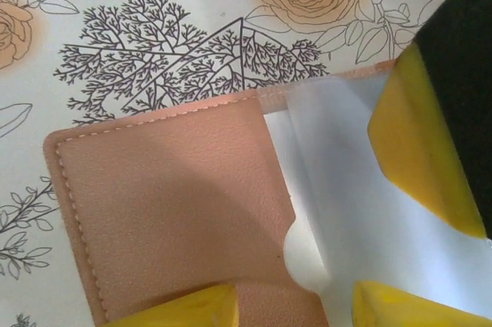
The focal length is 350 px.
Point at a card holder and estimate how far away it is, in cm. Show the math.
Location: (169, 199)
Endpoints: (86, 292), (284, 234)
Apparent span = √((284 - 86)² + (292 - 234)²) = 206 px
True span ≈ 5.8 cm
Distance = focal length × true span / apparent span = 350 × 5.8 / 206 = 9.9 cm
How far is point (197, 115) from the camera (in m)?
0.109
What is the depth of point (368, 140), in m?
0.111
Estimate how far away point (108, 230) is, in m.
0.099
